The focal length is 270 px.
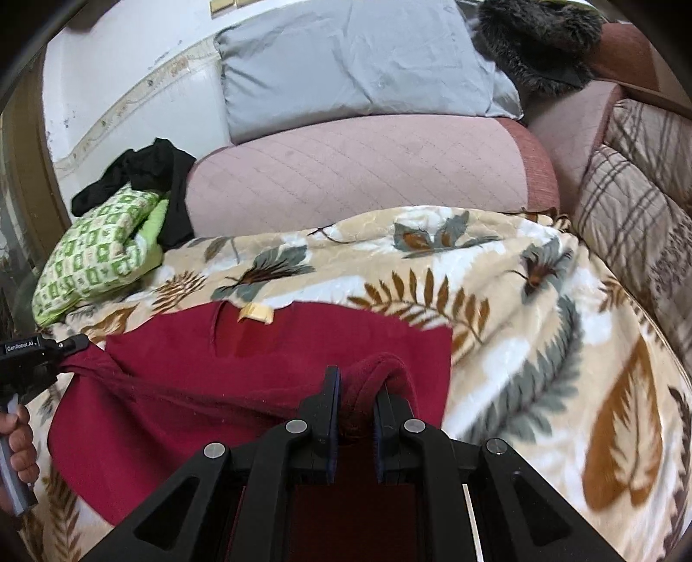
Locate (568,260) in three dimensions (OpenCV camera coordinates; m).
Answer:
(0.294, -0.060, 0.263)

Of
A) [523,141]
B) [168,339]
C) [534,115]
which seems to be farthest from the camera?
[534,115]

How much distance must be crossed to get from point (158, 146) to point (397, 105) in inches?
20.05

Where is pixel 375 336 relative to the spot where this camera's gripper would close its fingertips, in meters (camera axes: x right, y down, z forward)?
(0.023, -0.009, 0.103)

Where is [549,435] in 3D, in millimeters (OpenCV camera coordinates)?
(147, 95, 136)

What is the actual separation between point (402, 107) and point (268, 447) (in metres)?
0.53

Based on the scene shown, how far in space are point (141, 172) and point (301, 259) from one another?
45.0 cm

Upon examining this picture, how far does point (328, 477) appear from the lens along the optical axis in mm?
66

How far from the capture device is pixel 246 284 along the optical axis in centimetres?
33.7

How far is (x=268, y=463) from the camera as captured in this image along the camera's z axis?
0.200 feet

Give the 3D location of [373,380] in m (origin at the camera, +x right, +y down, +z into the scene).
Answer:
(0.010, 0.031, 0.106)

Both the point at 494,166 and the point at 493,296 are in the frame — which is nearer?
the point at 493,296

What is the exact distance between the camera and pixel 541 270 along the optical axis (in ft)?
0.85

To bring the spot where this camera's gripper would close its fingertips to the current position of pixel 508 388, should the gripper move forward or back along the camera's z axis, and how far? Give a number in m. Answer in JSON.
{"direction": "forward", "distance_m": 0.039}

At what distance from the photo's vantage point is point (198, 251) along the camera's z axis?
42.4 cm

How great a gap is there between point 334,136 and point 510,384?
425 millimetres

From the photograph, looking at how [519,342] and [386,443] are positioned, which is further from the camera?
[519,342]

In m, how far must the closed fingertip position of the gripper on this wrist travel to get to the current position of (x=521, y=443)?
0.13

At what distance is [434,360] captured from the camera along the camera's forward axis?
0.603 ft

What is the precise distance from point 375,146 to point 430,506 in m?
0.44

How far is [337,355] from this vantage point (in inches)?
8.82

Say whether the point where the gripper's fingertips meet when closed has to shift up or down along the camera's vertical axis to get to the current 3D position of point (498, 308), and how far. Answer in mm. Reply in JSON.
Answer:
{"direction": "up", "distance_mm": 33}

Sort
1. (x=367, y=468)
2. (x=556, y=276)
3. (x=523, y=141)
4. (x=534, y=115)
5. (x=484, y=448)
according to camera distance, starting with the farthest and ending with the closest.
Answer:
(x=534, y=115) > (x=523, y=141) > (x=556, y=276) > (x=367, y=468) > (x=484, y=448)

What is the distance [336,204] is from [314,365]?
26.5 cm

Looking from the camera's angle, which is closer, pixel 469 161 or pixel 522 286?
pixel 522 286

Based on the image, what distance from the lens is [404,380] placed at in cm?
11.2

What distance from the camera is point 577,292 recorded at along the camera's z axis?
228 mm
